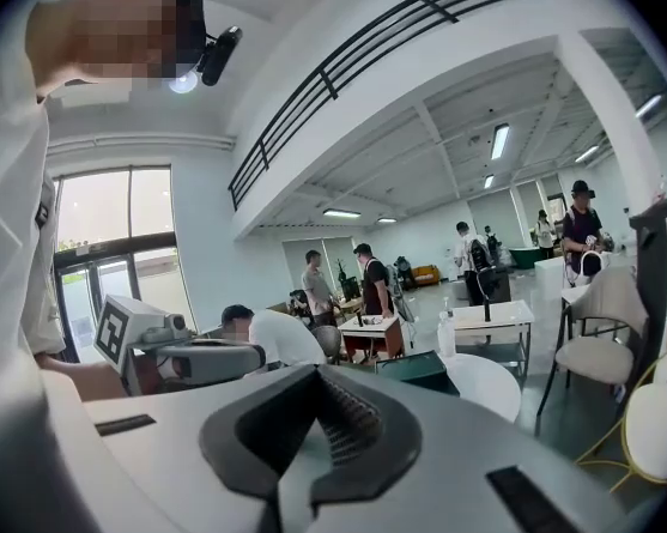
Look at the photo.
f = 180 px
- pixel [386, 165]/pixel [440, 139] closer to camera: Pixel [440, 139]
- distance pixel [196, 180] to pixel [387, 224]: 5.8 m
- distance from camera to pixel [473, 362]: 0.6 m
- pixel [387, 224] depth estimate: 6.2 m
